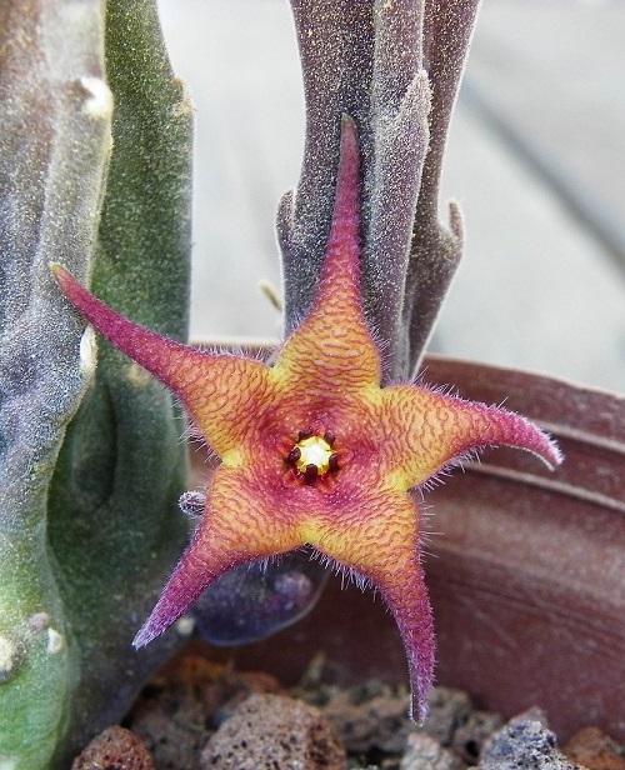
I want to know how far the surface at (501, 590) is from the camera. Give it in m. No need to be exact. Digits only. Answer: 0.17
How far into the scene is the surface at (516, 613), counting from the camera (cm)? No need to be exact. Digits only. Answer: 17
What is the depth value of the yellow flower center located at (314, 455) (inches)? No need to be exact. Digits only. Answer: 5
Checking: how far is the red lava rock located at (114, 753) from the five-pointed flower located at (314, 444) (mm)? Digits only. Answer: 40
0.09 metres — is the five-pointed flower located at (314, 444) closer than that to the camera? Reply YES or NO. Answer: NO
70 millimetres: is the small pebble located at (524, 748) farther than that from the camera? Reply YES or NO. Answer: YES
